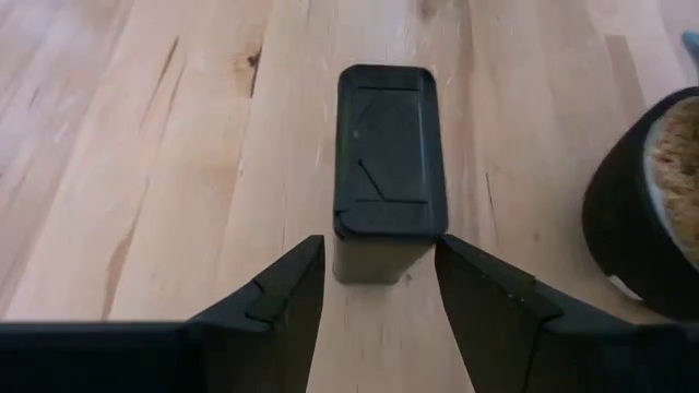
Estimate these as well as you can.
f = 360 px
<question>Which way across the photo must the dark grey-black tin at (x=389, y=153) be dragged so that it reaches the dark pot at (x=651, y=209)? Answer right or left.</question>
<answer>right</answer>
<question>If the gripper has to get away from the dark grey-black tin at (x=389, y=153), which way should it move vertically in the image, down or up?</question>
<answer>down</answer>
